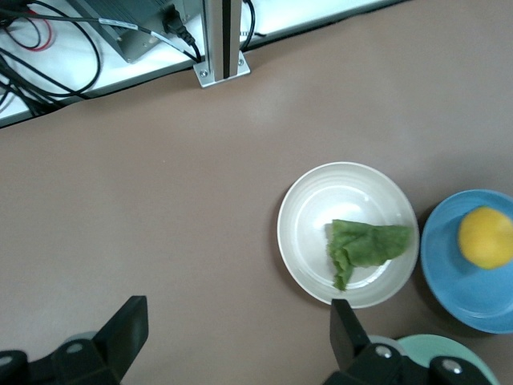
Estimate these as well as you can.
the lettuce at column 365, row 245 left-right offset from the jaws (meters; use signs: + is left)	-0.153
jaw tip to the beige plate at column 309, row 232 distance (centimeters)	28.4
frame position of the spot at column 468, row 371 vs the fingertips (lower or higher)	lower
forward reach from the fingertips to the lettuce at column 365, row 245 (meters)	0.253
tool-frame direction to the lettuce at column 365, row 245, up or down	down
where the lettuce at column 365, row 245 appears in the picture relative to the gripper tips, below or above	above
